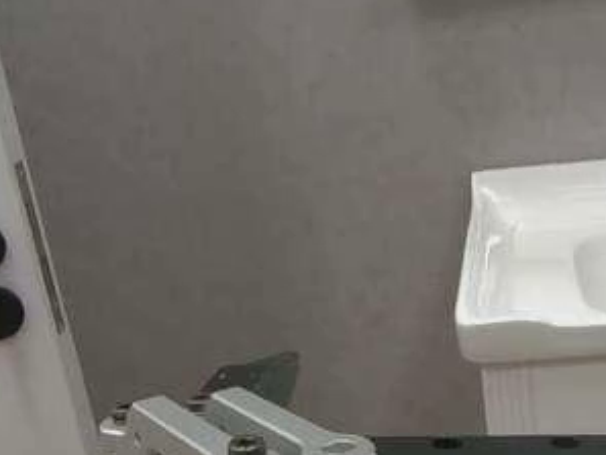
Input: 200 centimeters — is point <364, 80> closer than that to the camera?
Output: yes
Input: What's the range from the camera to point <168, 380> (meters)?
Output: ~1.461 meters
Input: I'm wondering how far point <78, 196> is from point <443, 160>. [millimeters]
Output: ~600 millimeters
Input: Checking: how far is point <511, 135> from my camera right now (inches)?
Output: ~46.2 inches
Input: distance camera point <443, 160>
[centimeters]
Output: ~121.2 centimeters
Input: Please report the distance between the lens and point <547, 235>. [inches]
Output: ~42.8 inches
